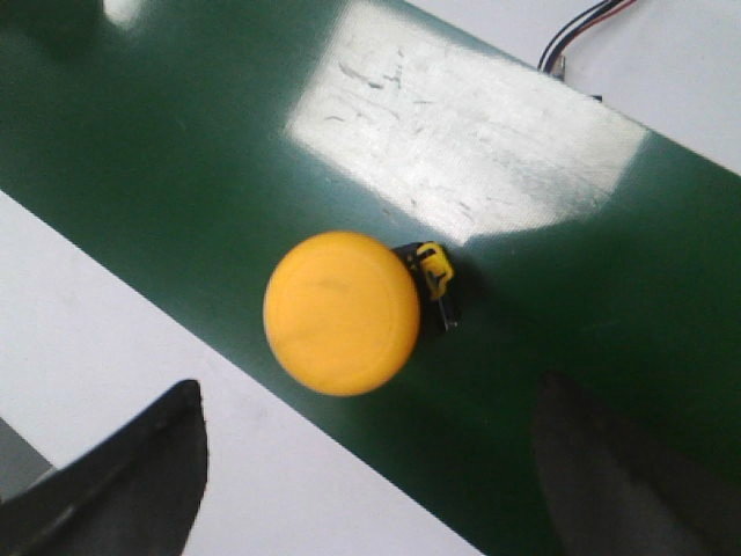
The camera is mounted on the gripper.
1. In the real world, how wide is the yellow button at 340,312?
0.039 meters
